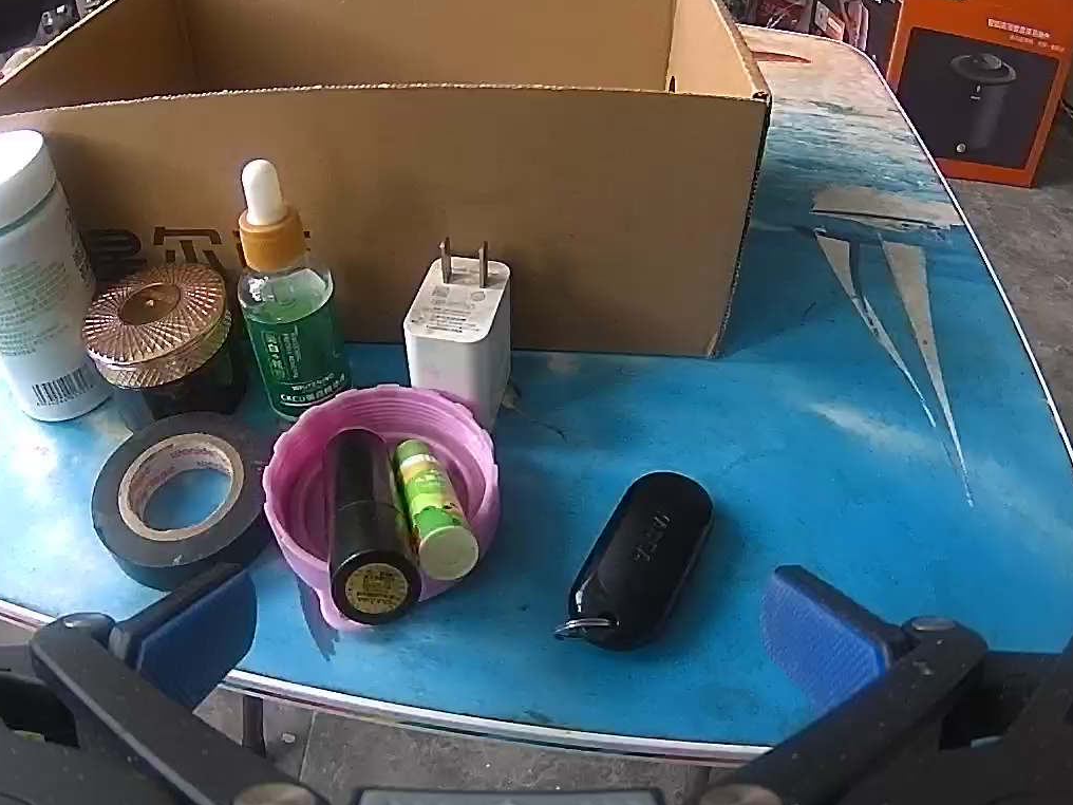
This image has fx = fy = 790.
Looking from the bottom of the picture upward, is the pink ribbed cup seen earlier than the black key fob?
no
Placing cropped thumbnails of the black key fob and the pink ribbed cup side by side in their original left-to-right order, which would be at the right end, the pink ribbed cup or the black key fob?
the black key fob
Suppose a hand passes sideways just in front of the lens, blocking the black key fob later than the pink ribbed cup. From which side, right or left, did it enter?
left
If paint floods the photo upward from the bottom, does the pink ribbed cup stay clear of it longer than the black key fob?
yes
